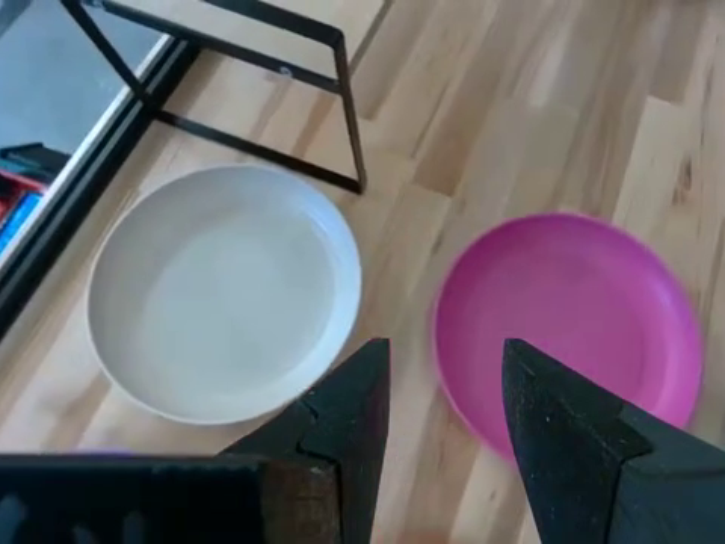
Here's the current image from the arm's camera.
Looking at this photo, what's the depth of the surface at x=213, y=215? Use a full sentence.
Seen from the camera, the surface at x=213, y=215 lies at a depth of 41.0 cm.
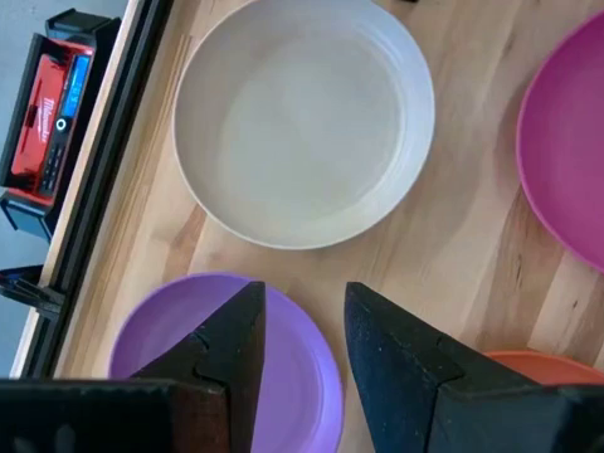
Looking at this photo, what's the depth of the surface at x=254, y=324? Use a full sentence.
Seen from the camera, the surface at x=254, y=324 lies at a depth of 7.9 cm.
